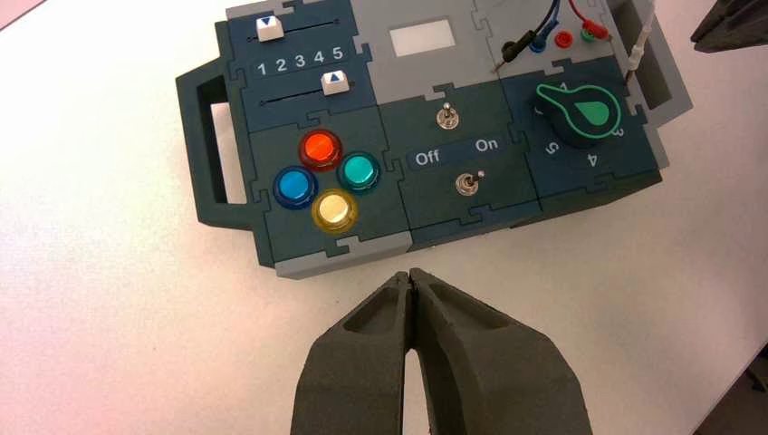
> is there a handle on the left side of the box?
Yes, a dark one.
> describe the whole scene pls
A boxy panel made of interlocking dark and grey tiles sits on a pale surface, with a handle on its left side. It carries sliders, coloured round buttons, toggle switches, a rotary knob, a blank pale rectangle and some plugged-in leads. Dark gripper fingers come in from the bottom of the frame, and another dark pointed part shows at the top right.
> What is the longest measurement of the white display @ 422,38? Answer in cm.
4.9 centimeters
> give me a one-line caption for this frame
A dark gripper points toward a modular control panel with buttons, switches, sliders and a knob on a pale surface.
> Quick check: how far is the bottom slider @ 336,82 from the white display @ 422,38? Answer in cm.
8.2 centimeters
